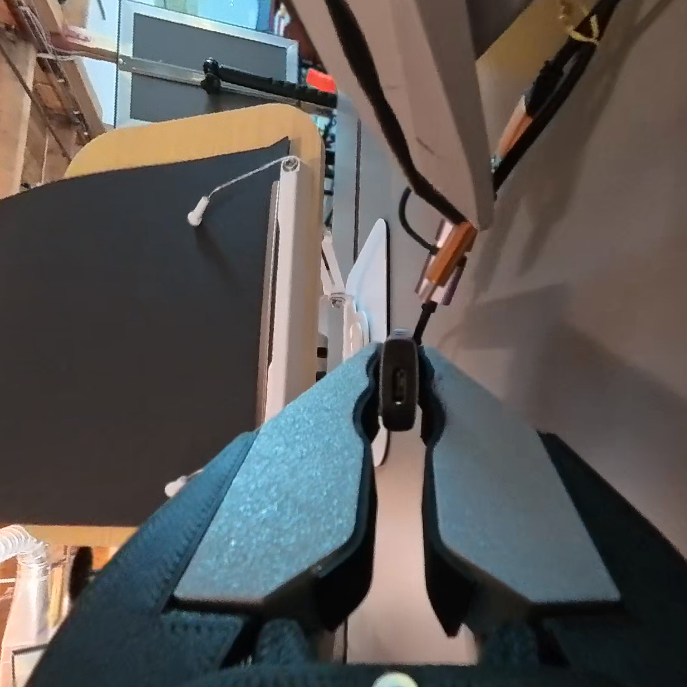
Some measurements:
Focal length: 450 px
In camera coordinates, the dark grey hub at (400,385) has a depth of 0.108 m.
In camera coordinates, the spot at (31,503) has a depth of 0.355 m.
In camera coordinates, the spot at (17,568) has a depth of 4.541 m.
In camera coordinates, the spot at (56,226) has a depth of 0.436 m.
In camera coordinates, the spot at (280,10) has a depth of 3.354 m.
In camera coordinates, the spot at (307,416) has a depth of 0.101 m.
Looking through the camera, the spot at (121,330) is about 0.375 m away.
